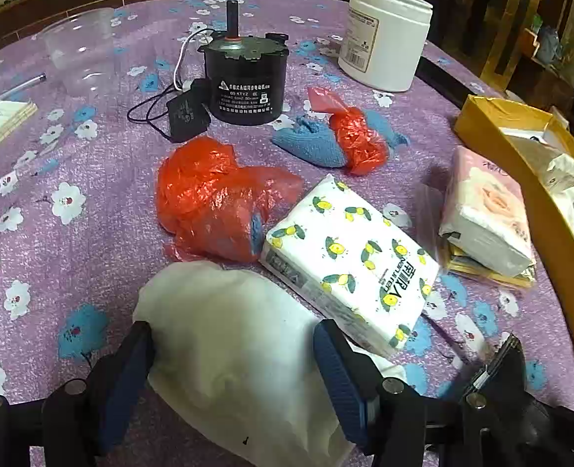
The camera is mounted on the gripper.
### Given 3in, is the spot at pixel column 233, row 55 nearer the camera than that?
no

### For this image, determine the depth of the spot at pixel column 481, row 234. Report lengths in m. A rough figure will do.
~0.13m

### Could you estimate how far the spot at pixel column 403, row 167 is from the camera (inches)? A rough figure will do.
~8in

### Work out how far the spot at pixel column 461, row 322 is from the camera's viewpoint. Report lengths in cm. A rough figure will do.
~14cm

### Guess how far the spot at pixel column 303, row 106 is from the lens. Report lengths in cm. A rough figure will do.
~22cm

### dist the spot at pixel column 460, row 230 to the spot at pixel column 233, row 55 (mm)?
~162mm

